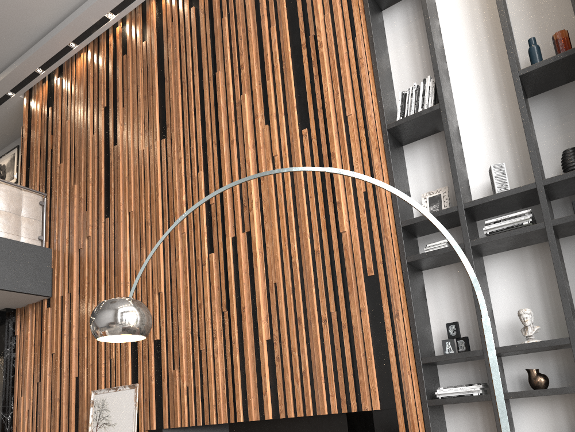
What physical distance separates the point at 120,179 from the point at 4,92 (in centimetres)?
304

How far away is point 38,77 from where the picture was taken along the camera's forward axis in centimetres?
719

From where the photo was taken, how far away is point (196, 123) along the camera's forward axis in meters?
5.23

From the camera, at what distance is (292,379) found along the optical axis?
3784 millimetres

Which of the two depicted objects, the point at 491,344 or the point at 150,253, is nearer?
the point at 491,344

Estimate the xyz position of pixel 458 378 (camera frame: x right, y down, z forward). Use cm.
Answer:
(126, 118, 355)

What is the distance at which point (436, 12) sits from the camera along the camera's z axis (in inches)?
178

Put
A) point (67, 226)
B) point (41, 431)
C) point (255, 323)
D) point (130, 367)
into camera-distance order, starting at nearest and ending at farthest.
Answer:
point (255, 323), point (130, 367), point (41, 431), point (67, 226)

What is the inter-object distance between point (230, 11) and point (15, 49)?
342cm

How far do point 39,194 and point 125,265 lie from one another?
6.54 ft

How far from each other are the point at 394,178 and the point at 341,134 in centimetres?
55

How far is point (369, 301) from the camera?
11.8 feet

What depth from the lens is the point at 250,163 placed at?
15.1 feet

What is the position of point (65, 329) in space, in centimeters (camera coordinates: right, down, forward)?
(-253, 128, 561)

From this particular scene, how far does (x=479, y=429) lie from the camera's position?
337 cm

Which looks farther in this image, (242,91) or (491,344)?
(242,91)

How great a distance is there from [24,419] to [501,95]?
5.96 m

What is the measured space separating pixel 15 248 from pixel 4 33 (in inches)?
111

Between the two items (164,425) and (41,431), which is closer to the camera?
(164,425)

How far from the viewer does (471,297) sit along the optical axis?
3.68 meters

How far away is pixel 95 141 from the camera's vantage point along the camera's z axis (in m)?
6.16

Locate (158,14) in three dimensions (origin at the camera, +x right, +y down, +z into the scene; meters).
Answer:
(-1.45, -2.22, 6.08)

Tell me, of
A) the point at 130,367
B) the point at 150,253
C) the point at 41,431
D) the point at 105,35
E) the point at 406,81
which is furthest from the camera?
the point at 105,35
